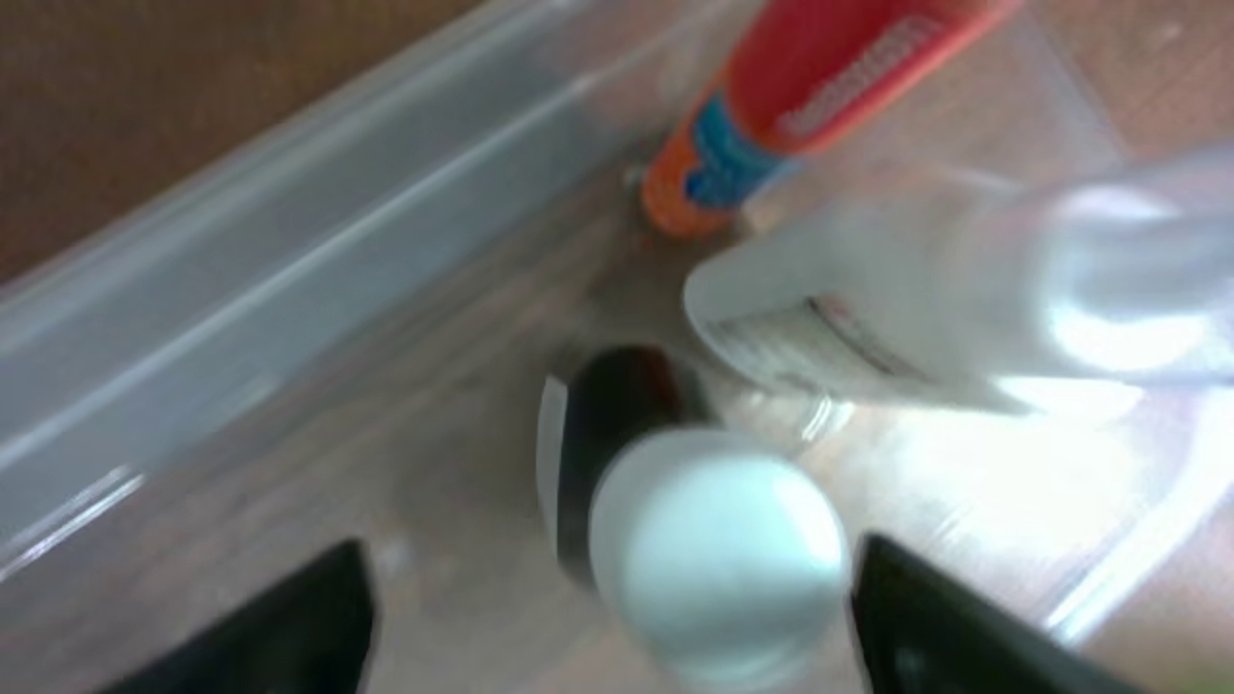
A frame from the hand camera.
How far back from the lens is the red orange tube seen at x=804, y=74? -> 11 centimeters
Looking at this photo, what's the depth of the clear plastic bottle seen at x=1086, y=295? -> 7 centimeters
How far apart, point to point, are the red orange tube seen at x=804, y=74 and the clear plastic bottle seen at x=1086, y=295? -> 6 centimeters
